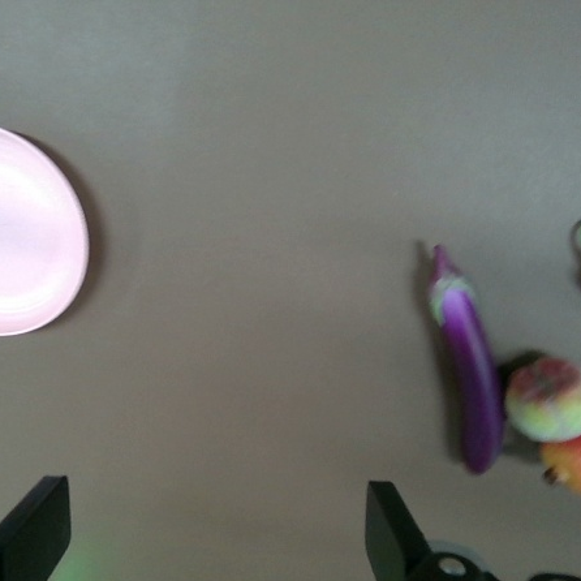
(1) Would the gripper be described as being to the right of the purple eggplant?
A) Yes
B) No
Solution: B
(2) Along the gripper's pointing axis, does a displacement of 20 cm bring the fingertips beyond the plane level with the purple eggplant?
A) Yes
B) No
Solution: B
